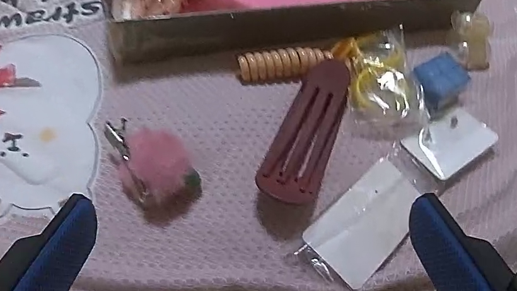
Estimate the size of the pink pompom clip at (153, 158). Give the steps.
Physical span ≈ 3.9 cm
Opposite edges: (143, 128), (167, 201)
Span in the image = √((167 − 143)² + (201 − 128)²) = 77 px
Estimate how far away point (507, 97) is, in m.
0.26
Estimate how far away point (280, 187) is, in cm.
19.0
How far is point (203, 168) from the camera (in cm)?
21.0
